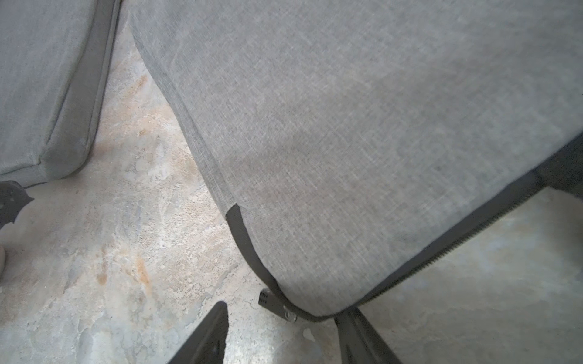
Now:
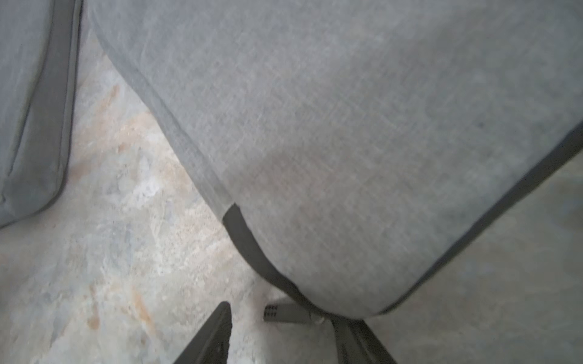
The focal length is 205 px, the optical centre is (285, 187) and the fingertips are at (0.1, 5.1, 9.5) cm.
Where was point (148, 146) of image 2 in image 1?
[165, 135]
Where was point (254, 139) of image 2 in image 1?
[257, 153]
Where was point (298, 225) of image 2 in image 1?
[282, 228]
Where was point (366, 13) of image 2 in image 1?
[362, 62]
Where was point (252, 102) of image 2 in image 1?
[259, 121]
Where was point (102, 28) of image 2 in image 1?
[139, 32]
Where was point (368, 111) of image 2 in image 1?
[351, 143]
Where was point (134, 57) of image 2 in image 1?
[165, 63]
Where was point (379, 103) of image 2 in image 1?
[360, 138]
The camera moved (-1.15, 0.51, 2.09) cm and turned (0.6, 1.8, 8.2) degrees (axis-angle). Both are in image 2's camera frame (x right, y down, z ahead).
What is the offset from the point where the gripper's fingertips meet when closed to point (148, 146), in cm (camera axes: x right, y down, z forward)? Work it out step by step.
In image 1: (165, 135)
Lens distortion: small
With the camera's turn undone = (165, 135) rotated by (-0.6, -1.8, -8.2) degrees = (150, 155)
Shift in y = 155 - 146 = 9 px, too small to triangulate
Depth ≈ 16.8 cm
Right of the camera ≈ -11.3 cm
Down from the camera ≈ -3.1 cm
From the fingertips = (right, down, depth) - fingertips = (-11.3, -3.1, 16.8) - (0.1, 5.1, 9.5) = (-11.4, -8.2, 7.3) cm
Between the fingers? no
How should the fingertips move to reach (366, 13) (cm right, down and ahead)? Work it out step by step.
In image 1: (362, 62)
Lens distortion: small
With the camera's turn undone = (362, 62) rotated by (-0.6, -1.8, -8.2) degrees = (336, 57)
Shift in y = 57 - 13 = 44 px
Pixels from centre = 57 - 187 = -130 px
Depth = (focal length × move down - pixels from centre × move ahead) / shift = (205 × 0.51 - (-130) × 2.09) / 44 = (104.55 - (-271.7)) / 44 = 376.25 / 44 = 8.6 cm
Right of the camera ≈ 3.4 cm
Down from the camera ≈ -6.8 cm
From the fingertips = (right, down, depth) - fingertips = (3.4, -6.8, 8.6) - (0.1, 5.1, 9.5) = (3.3, -11.9, -0.9) cm
Between the fingers? no
